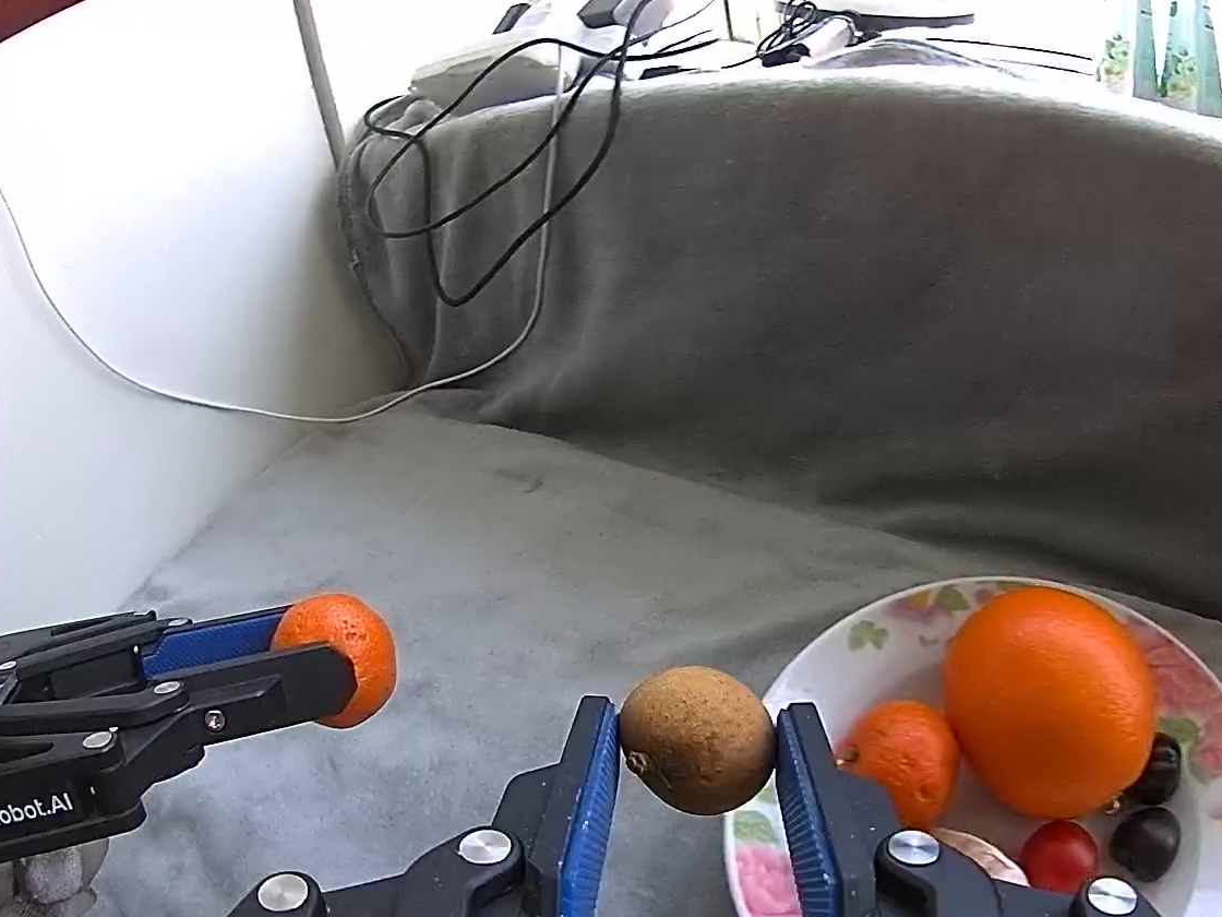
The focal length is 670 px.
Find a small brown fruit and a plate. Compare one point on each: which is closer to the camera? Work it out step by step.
Small brown fruit: pixel (699, 739), depth ≈ 11.2 cm
Plate: pixel (888, 645), depth ≈ 22.6 cm
Comparison: 11.2 < 22.6
Closer to the camera: small brown fruit
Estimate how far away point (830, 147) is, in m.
0.23
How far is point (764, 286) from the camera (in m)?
0.28
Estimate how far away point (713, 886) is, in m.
0.19
